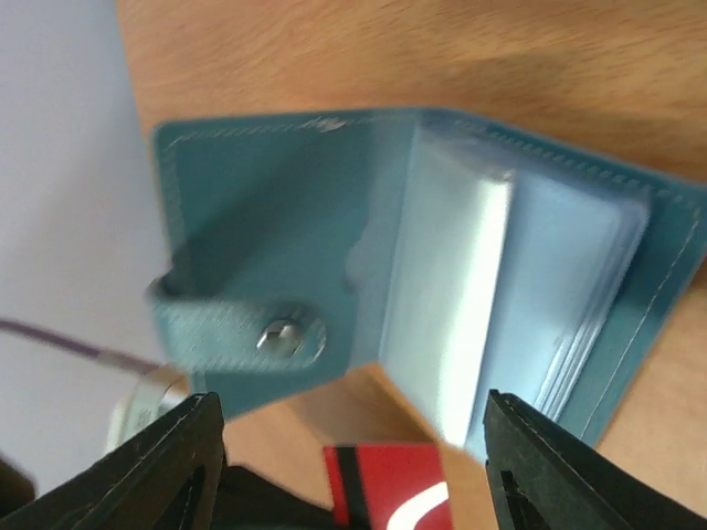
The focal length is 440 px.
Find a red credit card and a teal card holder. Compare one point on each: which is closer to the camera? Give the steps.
Red credit card: at (387, 486), depth ≈ 19.5 cm
Teal card holder: at (285, 214), depth ≈ 11.9 cm
Depths: 11.9 < 19.5
Closer to the camera: teal card holder
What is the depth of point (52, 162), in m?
0.481
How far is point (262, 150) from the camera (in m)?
0.107
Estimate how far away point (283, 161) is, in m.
0.111
